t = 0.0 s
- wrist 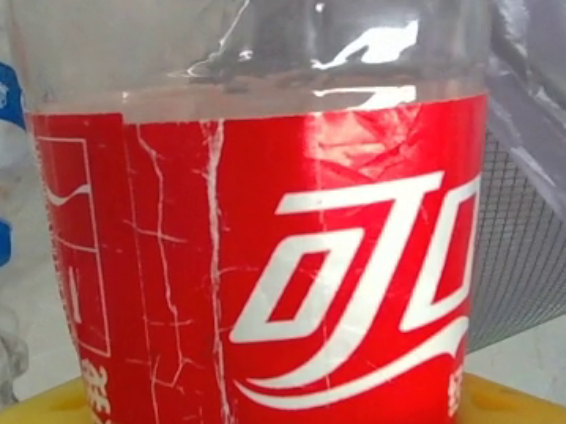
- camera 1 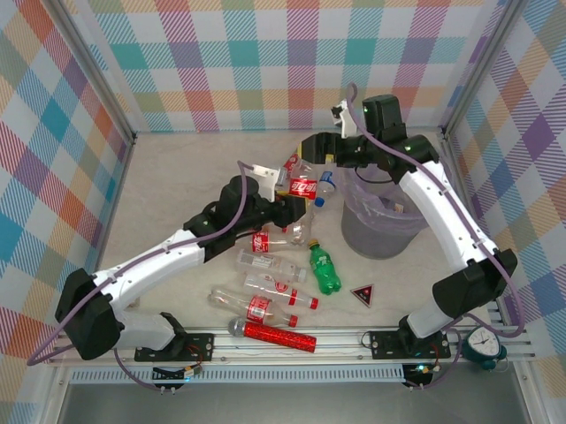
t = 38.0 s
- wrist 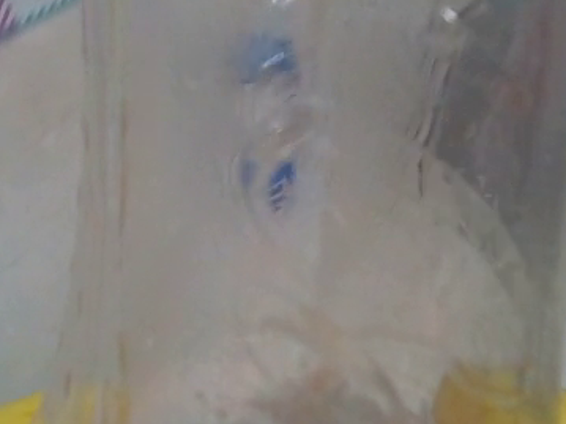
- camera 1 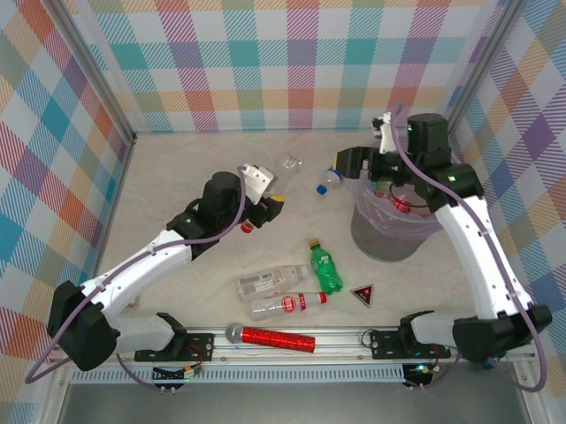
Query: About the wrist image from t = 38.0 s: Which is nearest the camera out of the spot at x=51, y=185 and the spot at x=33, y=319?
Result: Pretty sure it's the spot at x=33, y=319.
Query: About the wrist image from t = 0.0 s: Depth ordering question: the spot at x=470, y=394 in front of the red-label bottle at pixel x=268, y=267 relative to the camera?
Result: No.
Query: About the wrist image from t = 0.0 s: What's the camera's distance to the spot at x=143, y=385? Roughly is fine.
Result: Roughly 0.06 m.
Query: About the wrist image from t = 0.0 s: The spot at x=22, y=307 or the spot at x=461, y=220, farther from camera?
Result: The spot at x=22, y=307 is further.
